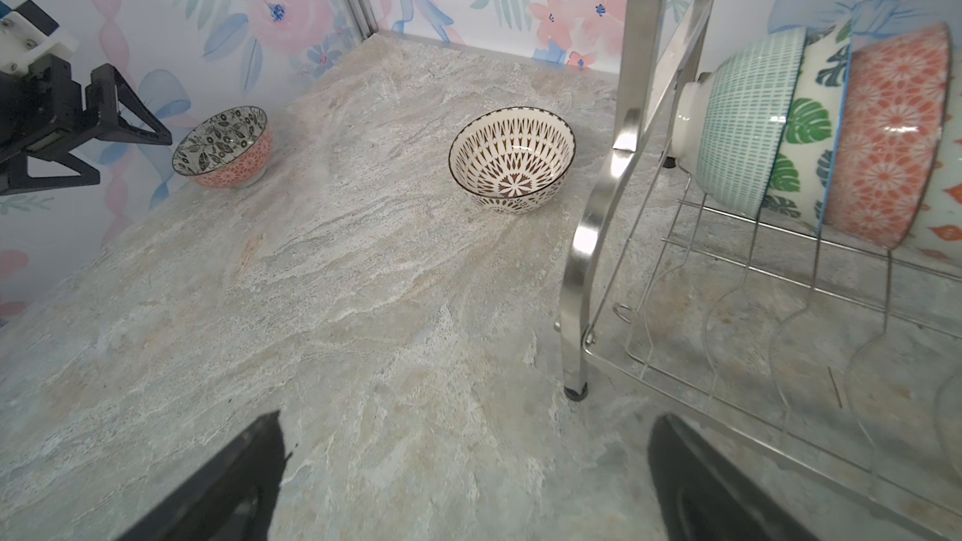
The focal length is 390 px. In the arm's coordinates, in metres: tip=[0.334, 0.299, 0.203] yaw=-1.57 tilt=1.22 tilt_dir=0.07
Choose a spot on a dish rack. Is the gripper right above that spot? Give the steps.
Dish rack: pixel (867, 364)
Where the gripper would land: (524, 528)
Gap right in the image ≈ 0.226 m
Gap up in the image ≈ 0.072 m
Image right, in the arm's axes = (cos(yaw), sin(yaw)) = (cos(-1.57), sin(-1.57)) = (0.001, -1.000)
Image up, in the arm's axes = (-sin(yaw), cos(yaw)) = (1.000, 0.001)
Move = gap right * image right + gap up * image up = 0.226 * (0.001, -1.000) + 0.072 * (1.000, 0.001) = (0.072, -0.226) m
Goal = tip + move = (0.334, 0.299) + (0.072, -0.226) = (0.406, 0.073) m
Length of the move = sqrt(0.072^2 + (-0.226)^2) = 0.237 m
Lined up (within 0.02 m)? 0.237 >= 0.02, so no
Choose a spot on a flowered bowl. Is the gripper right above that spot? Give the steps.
Flowered bowl: pixel (901, 69)
Where the gripper would land: (524, 528)
Gap right in the image ≈ 0.212 m
Gap up in the image ≈ 0.148 m
Image right, in the arm's axes = (cos(yaw), sin(yaw)) = (cos(-1.57), sin(-1.57)) = (0.001, -1.000)
Image up, in the arm's axes = (-sin(yaw), cos(yaw)) = (1.000, 0.001)
Move = gap right * image right + gap up * image up = 0.212 * (0.001, -1.000) + 0.148 * (1.000, 0.001) = (0.148, -0.212) m
Goal = tip + move = (0.334, 0.299) + (0.148, -0.212) = (0.482, 0.087) m
Length of the move = sqrt(0.148^2 + (-0.212)^2) = 0.259 m
Lined up (within 0.02 m)? 0.259 >= 0.02, so no
